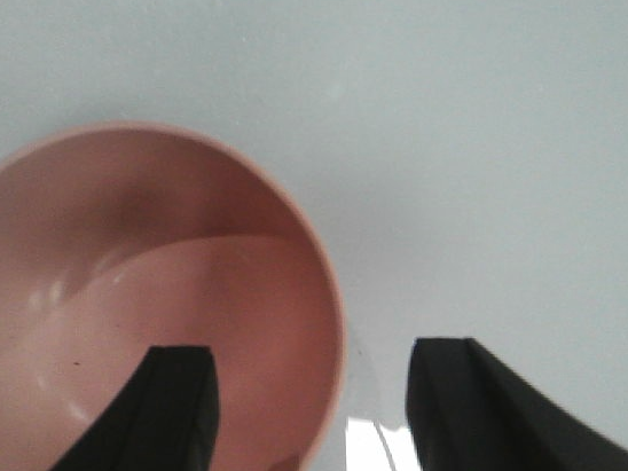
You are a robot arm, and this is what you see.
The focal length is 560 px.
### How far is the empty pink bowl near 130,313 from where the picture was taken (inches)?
Depth: 8.7 in.

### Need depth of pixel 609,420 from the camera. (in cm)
It's about 23.4 cm away.

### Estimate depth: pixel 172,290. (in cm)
Estimated at 22.2 cm.

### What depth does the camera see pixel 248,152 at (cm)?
The depth is 23.6 cm.

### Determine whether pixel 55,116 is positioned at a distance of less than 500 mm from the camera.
Yes

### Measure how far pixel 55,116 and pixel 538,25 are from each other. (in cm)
It comes to 20.5 cm.

